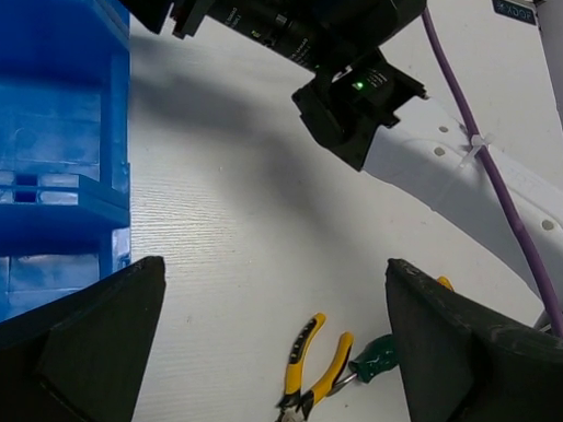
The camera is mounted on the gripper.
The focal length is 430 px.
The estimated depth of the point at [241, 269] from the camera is 427 millimetres.
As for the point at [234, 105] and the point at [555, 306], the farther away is the point at [234, 105].
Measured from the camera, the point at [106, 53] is 368 millimetres away.
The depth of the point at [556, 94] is 784 millimetres.
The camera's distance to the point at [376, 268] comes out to 493 millimetres.
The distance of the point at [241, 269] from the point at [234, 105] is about 177 millimetres.
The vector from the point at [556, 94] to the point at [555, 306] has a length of 693 millimetres.
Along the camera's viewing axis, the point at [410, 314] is 118 millimetres out.
